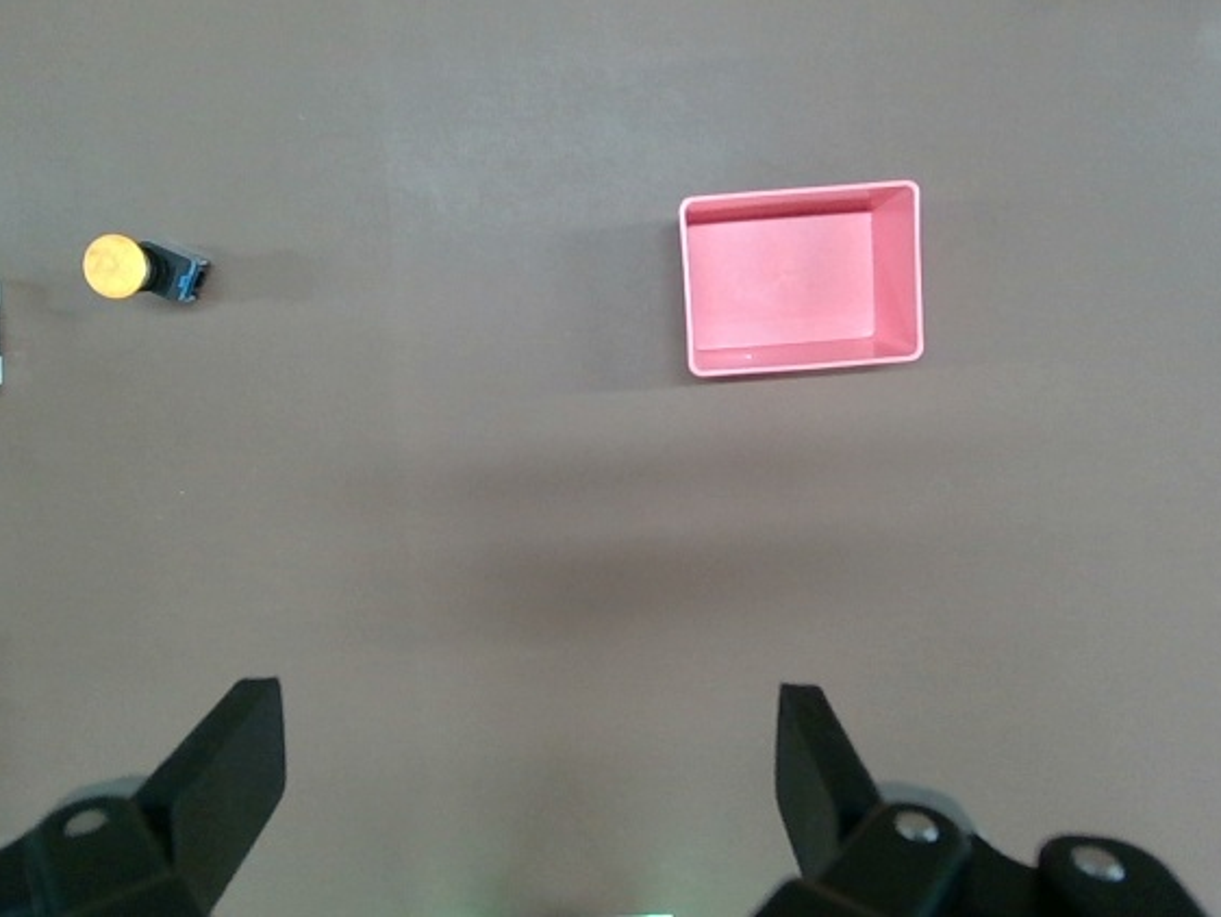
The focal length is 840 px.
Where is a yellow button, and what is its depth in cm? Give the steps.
Location: (118, 264)
Endpoints: (83, 267), (148, 267)
Size in pixels = 148 − 83 = 65 px
True size ≈ 3.9 cm
Distance from the camera = focal length × true size ÷ size in pixels = 840 × 3.9 ÷ 65 = 50.4 cm
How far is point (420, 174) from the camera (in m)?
0.574
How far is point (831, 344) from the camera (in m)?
0.571
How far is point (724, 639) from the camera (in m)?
0.617
